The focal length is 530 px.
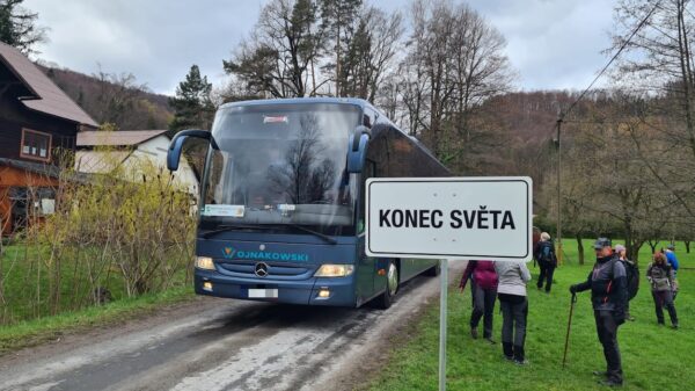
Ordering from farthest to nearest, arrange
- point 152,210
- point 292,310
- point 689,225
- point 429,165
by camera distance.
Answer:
point 689,225
point 429,165
point 152,210
point 292,310

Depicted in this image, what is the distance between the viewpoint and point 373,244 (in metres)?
3.81

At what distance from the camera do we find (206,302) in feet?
32.6

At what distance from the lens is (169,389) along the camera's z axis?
16.4 feet

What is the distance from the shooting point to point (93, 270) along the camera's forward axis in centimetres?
1099

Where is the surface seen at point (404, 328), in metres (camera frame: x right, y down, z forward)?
(0.86, 2.01, 8.00)

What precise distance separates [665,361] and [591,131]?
2518 centimetres

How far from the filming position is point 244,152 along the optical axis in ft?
25.4

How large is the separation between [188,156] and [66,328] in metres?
11.2

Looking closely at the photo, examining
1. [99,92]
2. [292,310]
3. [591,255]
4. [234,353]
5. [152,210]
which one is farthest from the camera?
[99,92]

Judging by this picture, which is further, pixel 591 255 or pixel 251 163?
pixel 591 255

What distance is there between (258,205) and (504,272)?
3447 millimetres

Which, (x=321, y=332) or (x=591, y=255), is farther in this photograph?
(x=591, y=255)

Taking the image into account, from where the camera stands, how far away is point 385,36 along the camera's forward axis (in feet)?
125

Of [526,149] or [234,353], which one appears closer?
[234,353]

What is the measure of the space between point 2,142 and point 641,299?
26620 millimetres

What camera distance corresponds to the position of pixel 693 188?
55.4ft

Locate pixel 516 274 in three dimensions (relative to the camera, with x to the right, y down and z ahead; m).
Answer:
(2.17, 1.01, 6.82)

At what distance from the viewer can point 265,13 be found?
35.3 m

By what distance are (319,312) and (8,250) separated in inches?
274

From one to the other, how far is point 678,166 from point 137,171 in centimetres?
1654

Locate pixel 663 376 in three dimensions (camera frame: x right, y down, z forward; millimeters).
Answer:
(4305, 2464, 7234)

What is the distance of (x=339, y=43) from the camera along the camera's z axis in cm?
3569
